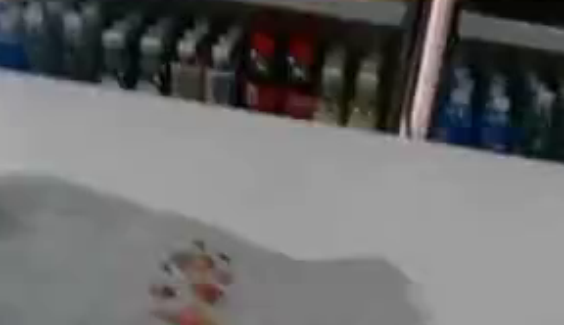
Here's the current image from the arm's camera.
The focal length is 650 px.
Who's farther from the camera here, point <492, 161> or point <457, 6>?
Answer:
Point <457, 6>.
How far into the scene is point <555, 4>, counting from the camera?
Answer:
117.2 centimetres.
Depth comparison between point <371, 284> and point <355, 171>: which is farther?
Answer:
Point <355, 171>.
how much behind point <73, 91> is point <369, 0>
Answer:
66.4 centimetres.
